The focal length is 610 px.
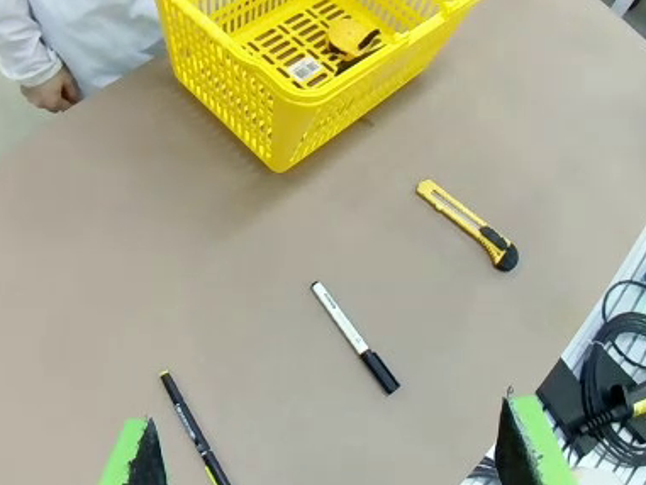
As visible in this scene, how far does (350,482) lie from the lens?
1.833 ft

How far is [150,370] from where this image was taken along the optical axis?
0.566 m

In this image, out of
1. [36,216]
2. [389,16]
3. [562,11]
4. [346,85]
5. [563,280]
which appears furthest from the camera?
[562,11]

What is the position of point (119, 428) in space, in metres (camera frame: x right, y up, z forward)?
(-0.191, -0.174, 0.536)

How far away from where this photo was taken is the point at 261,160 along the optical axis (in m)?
0.677

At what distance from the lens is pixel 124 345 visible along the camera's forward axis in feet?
1.872

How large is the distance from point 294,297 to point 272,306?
0.083 feet

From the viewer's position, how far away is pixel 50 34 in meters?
0.794

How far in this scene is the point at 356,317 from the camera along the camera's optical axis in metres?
0.633

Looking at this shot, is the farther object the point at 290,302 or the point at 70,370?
the point at 290,302

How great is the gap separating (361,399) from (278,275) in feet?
0.506

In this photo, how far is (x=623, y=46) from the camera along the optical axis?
0.950 meters

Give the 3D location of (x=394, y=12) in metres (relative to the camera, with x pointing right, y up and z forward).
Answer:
(0.099, 0.314, 0.795)

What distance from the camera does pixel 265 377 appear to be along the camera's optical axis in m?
0.587

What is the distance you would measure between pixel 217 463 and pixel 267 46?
1.685 feet

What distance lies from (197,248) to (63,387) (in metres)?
0.199

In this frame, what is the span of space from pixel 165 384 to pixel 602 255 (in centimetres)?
55.6

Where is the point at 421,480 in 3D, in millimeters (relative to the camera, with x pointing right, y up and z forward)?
(99, -236, 572)

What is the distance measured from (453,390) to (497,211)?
0.235 metres

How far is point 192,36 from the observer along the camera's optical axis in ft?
1.873

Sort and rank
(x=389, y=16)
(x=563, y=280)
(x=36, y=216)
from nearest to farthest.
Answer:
(x=36, y=216) < (x=563, y=280) < (x=389, y=16)

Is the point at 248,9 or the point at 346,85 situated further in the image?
the point at 248,9

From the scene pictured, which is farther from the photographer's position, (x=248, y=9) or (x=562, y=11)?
(x=562, y=11)
